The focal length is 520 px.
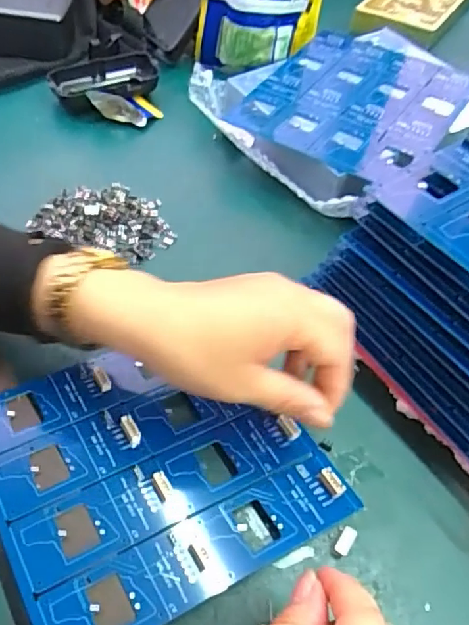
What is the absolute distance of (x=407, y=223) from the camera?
0.32 metres

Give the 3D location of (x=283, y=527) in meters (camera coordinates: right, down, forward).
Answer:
(0.022, 0.122, 0.292)

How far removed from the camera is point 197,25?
0.59 m

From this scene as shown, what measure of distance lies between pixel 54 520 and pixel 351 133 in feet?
1.27

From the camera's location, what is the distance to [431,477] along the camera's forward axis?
0.34 meters

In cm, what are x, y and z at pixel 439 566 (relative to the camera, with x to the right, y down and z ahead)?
(10.5, 14.2, 30.4)

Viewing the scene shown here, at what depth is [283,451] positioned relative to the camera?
32.4 centimetres

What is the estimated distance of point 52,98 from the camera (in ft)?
1.76

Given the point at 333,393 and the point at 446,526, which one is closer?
the point at 333,393

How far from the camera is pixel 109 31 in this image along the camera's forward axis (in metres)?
0.60

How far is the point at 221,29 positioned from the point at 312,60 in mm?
107

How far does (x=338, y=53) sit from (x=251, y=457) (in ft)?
1.41

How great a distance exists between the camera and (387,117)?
49.8 cm

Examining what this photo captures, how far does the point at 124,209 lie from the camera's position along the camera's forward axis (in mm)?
440

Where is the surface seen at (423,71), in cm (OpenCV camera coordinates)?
(16.3, -22.0, 55.0)

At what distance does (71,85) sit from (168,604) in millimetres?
507

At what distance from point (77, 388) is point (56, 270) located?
9.0 cm

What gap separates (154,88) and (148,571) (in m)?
0.48

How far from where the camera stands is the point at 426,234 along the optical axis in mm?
317
